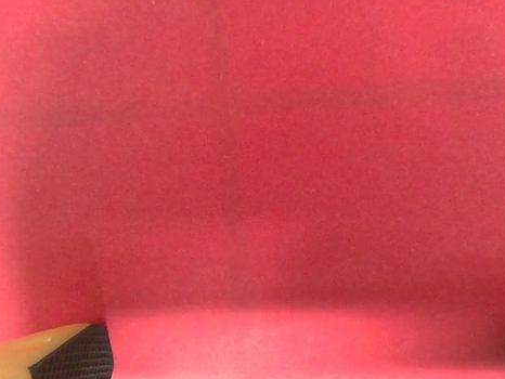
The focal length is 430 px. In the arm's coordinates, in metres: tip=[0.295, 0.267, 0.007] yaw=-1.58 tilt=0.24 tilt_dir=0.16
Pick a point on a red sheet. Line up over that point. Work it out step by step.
Red sheet: pixel (311, 154)
Spot straight below the gripper: (312, 343)
Error right in the picture ≈ 0.001 m
Error up in the picture ≈ 0.042 m
Picture right, in the arm's axes = (cos(yaw), sin(yaw)) = (cos(-1.58), sin(-1.58)) = (-0.009, -1.000)
Picture up, in the arm's axes = (-sin(yaw), cos(yaw)) = (1.000, -0.009)
Move = error right × picture right + error up × picture up = 0.001 × (-0.009, -1.000) + 0.042 × (1.000, -0.009) = (0.042, -0.001) m
Target = tip + move = (0.295, 0.267) + (0.042, -0.001) = (0.337, 0.266) m
Length of the move = √(0.042² + (-0.001)²) = 0.042 m
Lined up before moving (within 0.02 m)? 0.042 ≥ 0.02, so no
